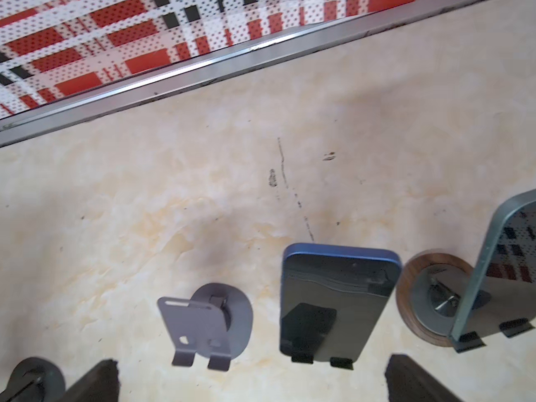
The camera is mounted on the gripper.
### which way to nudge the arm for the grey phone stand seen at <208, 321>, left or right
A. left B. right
A

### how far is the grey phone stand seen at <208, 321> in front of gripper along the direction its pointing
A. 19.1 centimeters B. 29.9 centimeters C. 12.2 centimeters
C

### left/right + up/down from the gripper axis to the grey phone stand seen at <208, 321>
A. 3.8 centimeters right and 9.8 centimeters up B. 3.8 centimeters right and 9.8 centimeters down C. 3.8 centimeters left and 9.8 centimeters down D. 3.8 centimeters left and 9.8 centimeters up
C

